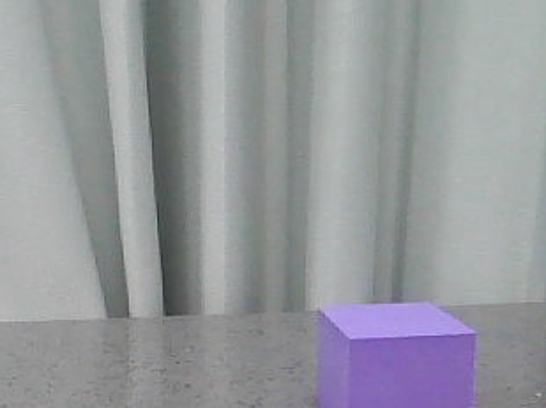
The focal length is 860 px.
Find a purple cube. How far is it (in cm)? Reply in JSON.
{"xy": [396, 375], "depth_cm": 40.7}
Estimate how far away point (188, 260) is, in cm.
69.2
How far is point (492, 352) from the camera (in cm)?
56.8
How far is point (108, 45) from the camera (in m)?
0.63
